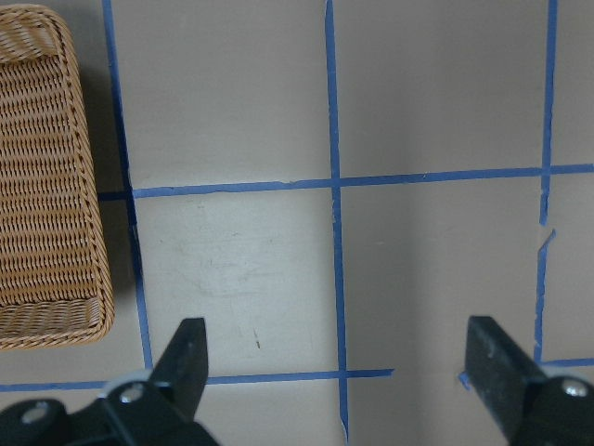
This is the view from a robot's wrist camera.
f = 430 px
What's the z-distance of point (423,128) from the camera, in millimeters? 478
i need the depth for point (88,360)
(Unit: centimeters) 52.9
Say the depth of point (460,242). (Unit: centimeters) 50.0
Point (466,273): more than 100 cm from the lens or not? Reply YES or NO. NO
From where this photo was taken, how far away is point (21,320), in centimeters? 49.0
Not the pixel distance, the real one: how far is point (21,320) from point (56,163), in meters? 0.183
